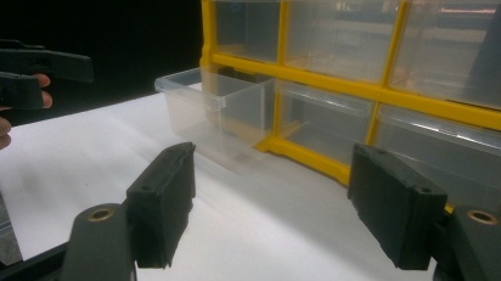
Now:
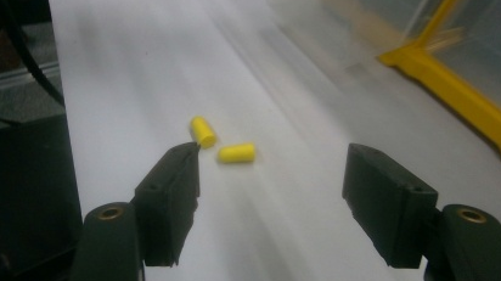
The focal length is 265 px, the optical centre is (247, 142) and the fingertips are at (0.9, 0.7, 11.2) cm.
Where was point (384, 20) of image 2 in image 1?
[247, 124]
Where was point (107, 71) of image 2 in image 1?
[53, 203]
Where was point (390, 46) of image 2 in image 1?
[257, 138]
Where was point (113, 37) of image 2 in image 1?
[55, 179]
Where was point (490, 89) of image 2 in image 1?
[321, 149]
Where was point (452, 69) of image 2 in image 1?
[299, 143]
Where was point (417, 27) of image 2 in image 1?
[267, 124]
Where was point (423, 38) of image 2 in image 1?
[276, 130]
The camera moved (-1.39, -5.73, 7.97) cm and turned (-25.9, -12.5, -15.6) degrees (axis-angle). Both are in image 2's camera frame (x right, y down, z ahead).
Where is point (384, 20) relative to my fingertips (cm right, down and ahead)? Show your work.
Match in image 1: (247, 124)
Lens distortion: small
Without the rotation = (247, 124) rotated by (25.9, 12.5, 15.6) degrees = (335, -1)
Disparity in x = 335 − 384 = -49 px
Pixels from centre = 335 − 247 = 88 px
Depth = (focal length × move right − pixels from centre × move ahead) ÷ disparity = (265 × (-1.39) − 88 × 7.97) ÷ (-49) = (-368.35 − 701.36) ÷ (-49) = -1069.71 ÷ (-49) = 21.8 cm
Right of the camera = (x − centre x) × depth ÷ focal length = (384 − 247) × 21.8 ÷ 265 = 11.3 cm
Down from the camera = (y − centre y) × depth ÷ focal length = (20 − 142) × 21.8 ÷ 265 = -10.0 cm
Offset = (right, down, depth) − fingertips = (11.3, -10.0, 21.8) − (0.9, 0.7, 11.2) = (10.4, -10.7, 10.6) cm
Is that point where the fingertips would close? no
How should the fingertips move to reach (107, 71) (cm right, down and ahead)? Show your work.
Match in image 1: (53, 203)
Lens distortion: small
Without the rotation = (53, 203) rotated by (25.9, 12.5, 15.6) degrees = (133, 39)
Disparity in y = 39 − 71 = -32 px
Pixels from centre = 39 − 142 = -103 px
Depth = (focal length × move down − pixels from centre × move ahead) ÷ disparity = (265 × (-5.73) − (-103) × 7.97) ÷ (-32) = (-1518.45 − (-820.91)) ÷ (-32) = -697.54 ÷ (-32) = 21.8 cm
Right of the camera = (x − centre x) × depth ÷ focal length = (107 − 247) × 21.8 ÷ 265 = -11.5 cm
Down from the camera = (y − centre y) × depth ÷ focal length = (71 − 142) × 21.8 ÷ 265 = -5.8 cm
Offset = (right, down, depth) − fingertips = (-11.5, -5.8, 21.8) − (0.9, 0.7, 11.2) = (-12.4, -6.5, 10.6) cm
Is that point where the fingertips would close? no
